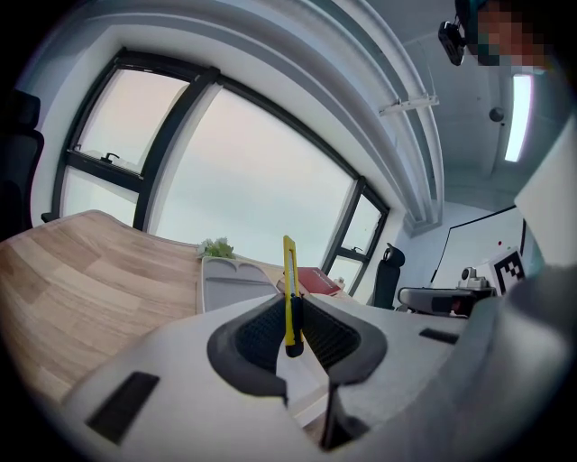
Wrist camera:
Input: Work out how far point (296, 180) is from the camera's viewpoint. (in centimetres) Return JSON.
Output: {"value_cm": 107}
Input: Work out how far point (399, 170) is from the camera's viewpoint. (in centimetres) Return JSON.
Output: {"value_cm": 119}
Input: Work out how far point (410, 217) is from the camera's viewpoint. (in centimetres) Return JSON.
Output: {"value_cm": 186}
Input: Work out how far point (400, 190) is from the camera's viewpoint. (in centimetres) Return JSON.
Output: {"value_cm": 141}
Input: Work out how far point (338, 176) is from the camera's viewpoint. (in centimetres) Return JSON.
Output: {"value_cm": 127}
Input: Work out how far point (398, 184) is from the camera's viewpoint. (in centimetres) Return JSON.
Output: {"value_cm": 134}
